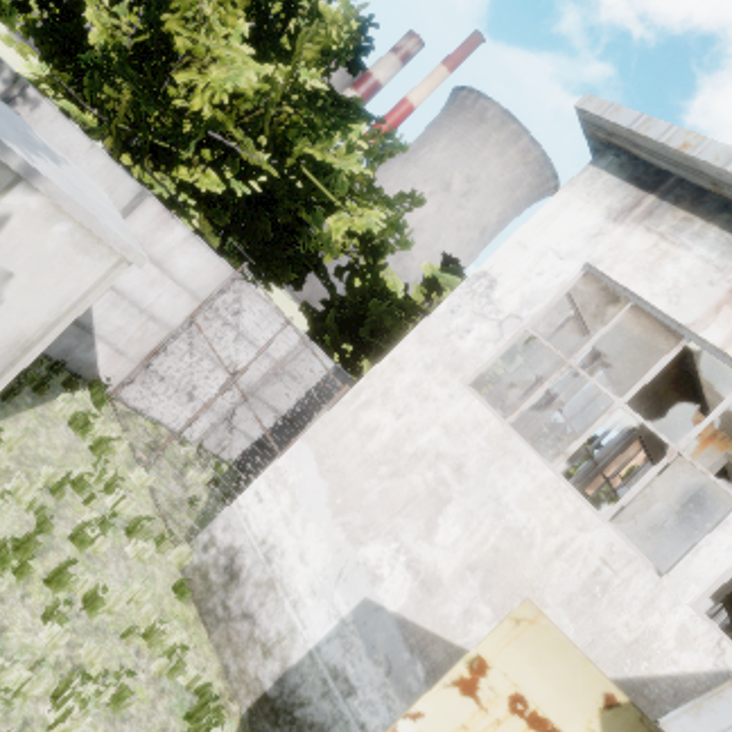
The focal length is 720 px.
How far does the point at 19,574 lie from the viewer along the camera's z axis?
842 cm

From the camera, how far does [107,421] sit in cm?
1403

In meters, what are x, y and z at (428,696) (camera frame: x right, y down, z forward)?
(0.54, 3.04, 7.23)

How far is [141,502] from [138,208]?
5.24m

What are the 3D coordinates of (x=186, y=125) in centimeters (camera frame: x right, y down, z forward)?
(-361, -484, 1377)

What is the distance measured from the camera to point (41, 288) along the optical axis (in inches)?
340

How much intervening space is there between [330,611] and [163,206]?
24.9 feet

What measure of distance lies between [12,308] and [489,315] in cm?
688

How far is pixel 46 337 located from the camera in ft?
29.8

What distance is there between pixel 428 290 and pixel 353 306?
7.43 feet

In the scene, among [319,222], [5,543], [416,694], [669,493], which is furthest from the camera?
[319,222]

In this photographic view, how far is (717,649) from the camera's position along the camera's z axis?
27.7 feet

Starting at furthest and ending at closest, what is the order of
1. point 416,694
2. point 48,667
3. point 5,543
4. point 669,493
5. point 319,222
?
point 319,222 → point 669,493 → point 416,694 → point 5,543 → point 48,667

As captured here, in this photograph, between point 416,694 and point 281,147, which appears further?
point 281,147

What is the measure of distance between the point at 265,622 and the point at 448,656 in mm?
2824

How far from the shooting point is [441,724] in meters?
7.33

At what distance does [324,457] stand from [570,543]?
3.95 metres

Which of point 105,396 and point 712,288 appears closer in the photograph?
point 712,288

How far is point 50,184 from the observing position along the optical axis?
7.80 metres

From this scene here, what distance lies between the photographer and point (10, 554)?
825 centimetres

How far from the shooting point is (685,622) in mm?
8660

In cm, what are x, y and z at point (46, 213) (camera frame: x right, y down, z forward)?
(-376, -180, 807)
